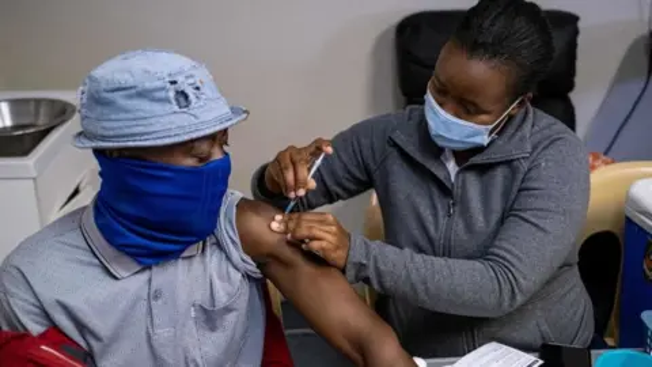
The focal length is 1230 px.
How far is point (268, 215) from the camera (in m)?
2.301
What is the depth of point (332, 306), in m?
2.271
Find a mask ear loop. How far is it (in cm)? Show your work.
Pixel: (503, 118)
Opposite edges: (489, 139), (520, 97)
Apparent size = √((520 - 489)² + (139 - 97)²) = 52 px
Physical size ≈ 10.4 cm
Depth = focal length × physical size / apparent size = 1230 × 10.4 / 52 = 246.0 cm
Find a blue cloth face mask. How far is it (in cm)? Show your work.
Pixel: (158, 205)
Opposite edges: (94, 214), (223, 196)
Apparent size = √((223 - 94)² + (214 - 196)²) = 130 px
Physical size ≈ 22.7 cm
Depth = focal length × physical size / apparent size = 1230 × 22.7 / 130 = 214.8 cm
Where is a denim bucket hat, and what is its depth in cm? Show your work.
Pixel: (151, 102)
Opposite edges: (79, 106), (245, 109)
Apparent size = √((245 - 79)² + (109 - 106)²) = 166 px
Physical size ≈ 28.0 cm
Depth = focal length × physical size / apparent size = 1230 × 28.0 / 166 = 207.5 cm
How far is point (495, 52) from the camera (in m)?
2.338
